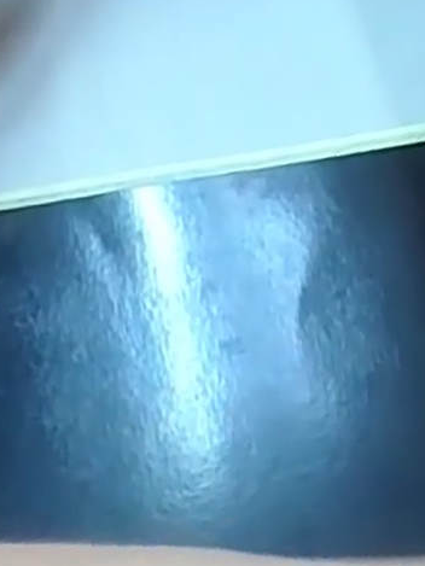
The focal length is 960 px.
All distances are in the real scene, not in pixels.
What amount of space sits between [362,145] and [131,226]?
0.101 meters

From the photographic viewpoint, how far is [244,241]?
0.370 metres

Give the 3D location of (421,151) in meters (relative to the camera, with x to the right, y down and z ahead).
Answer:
(0.086, -0.054, 0.392)

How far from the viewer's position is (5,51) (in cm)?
46.2

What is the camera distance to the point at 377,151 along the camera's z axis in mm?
395

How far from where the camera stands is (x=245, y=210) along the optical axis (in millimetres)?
381

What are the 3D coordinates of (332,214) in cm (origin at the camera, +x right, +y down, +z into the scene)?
(4.7, -2.7, 37.5)

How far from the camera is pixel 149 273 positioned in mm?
370

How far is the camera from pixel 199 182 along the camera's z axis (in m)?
0.394

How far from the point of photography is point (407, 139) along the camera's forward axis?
1.299 ft

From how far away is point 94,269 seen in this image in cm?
36.9

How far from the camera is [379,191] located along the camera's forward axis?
0.379m

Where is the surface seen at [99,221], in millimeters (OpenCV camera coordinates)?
(-43, -24, 384)
